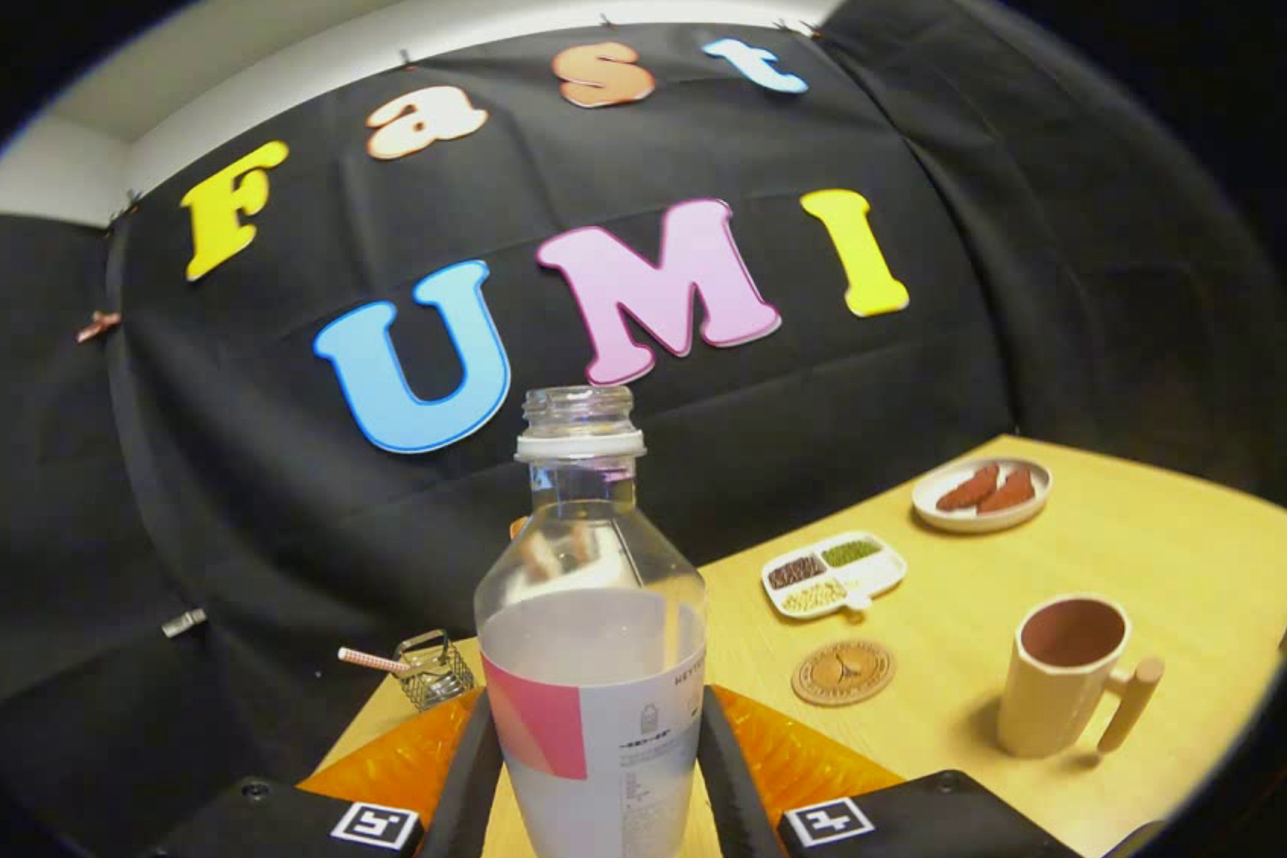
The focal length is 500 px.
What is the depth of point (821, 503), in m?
0.860
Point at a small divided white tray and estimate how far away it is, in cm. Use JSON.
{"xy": [833, 579], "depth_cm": 52.3}
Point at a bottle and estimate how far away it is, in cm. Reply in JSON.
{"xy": [590, 602], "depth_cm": 10.6}
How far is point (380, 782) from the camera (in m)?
0.083
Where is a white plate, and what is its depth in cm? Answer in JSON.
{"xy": [962, 523], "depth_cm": 50.9}
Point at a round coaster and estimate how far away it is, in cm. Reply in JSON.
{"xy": [847, 670], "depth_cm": 37.5}
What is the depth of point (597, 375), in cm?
77.9
